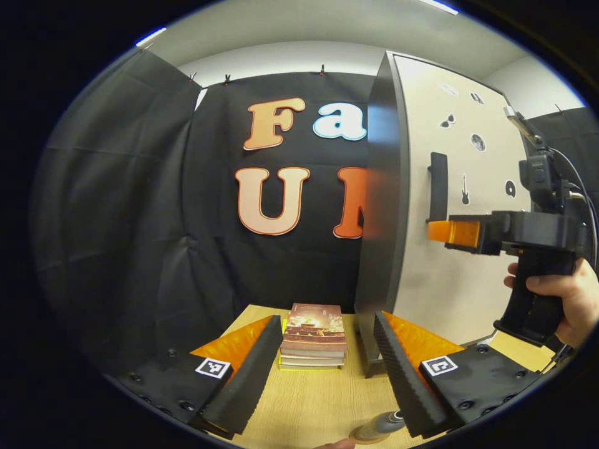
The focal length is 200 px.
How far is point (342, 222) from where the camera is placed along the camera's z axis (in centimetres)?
75.1

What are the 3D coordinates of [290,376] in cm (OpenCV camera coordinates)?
(-4.4, 46.7, 39.0)

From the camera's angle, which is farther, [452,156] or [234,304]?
[234,304]

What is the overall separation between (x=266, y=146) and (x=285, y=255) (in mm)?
546

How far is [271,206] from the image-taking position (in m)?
0.816

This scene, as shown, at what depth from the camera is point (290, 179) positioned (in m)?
0.794

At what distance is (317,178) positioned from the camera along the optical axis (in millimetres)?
773

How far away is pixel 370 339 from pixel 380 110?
635 millimetres

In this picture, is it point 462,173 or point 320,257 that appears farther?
point 320,257

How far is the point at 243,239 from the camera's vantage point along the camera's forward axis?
850 millimetres

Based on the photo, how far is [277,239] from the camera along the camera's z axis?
2.666 feet

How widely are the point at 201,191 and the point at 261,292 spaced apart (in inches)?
23.45

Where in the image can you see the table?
[314, 399]

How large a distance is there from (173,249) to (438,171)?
36.91 inches

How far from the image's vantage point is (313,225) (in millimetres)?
783

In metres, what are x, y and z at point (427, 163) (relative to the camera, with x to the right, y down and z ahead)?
(0.209, -0.118, 0.267)

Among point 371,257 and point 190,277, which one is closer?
point 371,257

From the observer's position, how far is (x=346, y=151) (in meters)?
0.759
